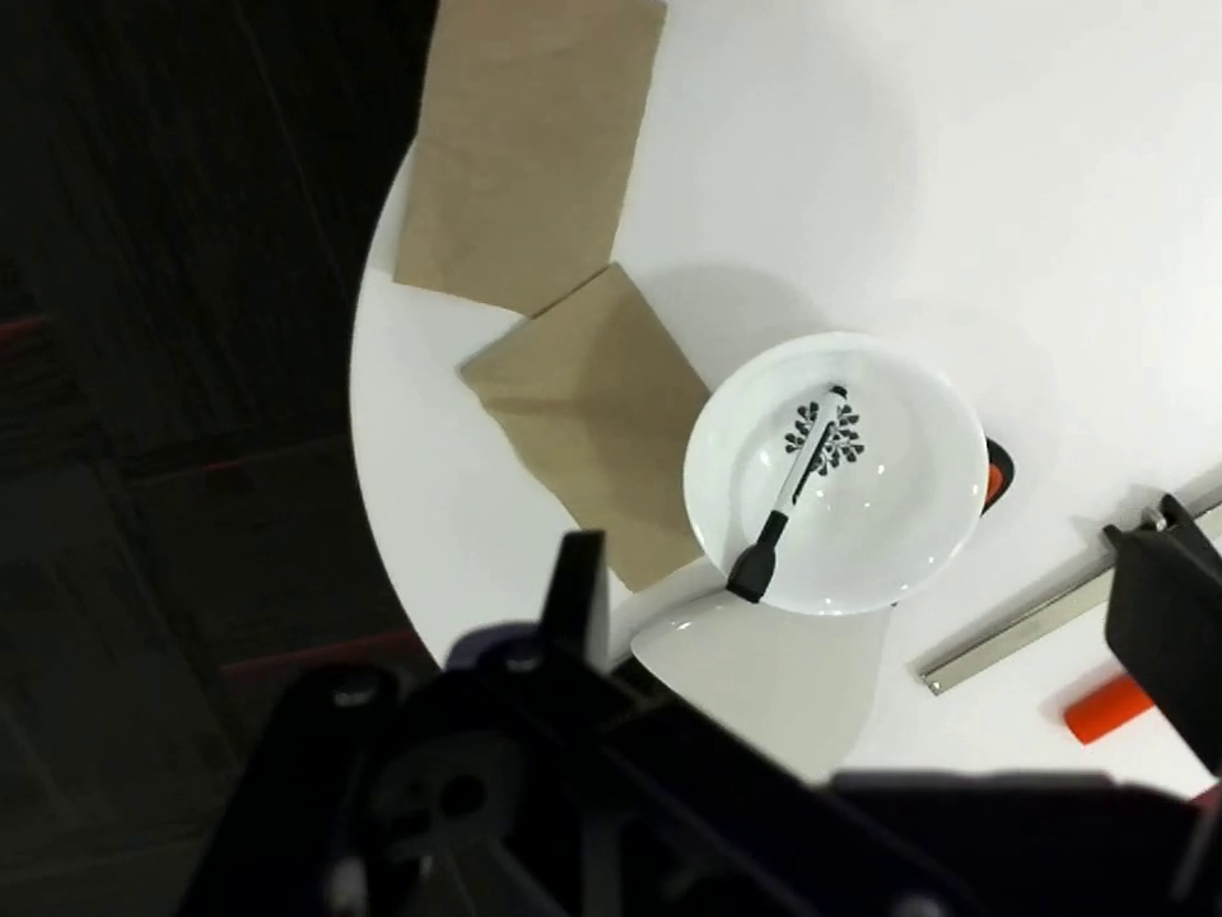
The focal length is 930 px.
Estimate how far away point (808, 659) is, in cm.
56.2
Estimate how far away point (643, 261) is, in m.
0.477
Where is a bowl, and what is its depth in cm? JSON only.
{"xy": [915, 503], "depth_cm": 49.0}
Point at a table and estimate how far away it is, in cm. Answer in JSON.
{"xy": [1133, 229], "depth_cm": 47.3}
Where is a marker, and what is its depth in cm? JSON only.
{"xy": [793, 494], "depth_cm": 47.5}
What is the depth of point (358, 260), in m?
1.177
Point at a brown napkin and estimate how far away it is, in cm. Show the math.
Pixel: (609, 413)
Edges: (545, 485), (698, 376)
Span in pixels = √((698 - 545)² + (485 - 376)²) = 188 px
Actual span ≈ 10.5 cm
Distance = focal length × actual span / span in pixels = 930 × 10.5 / 188 = 51.9 cm
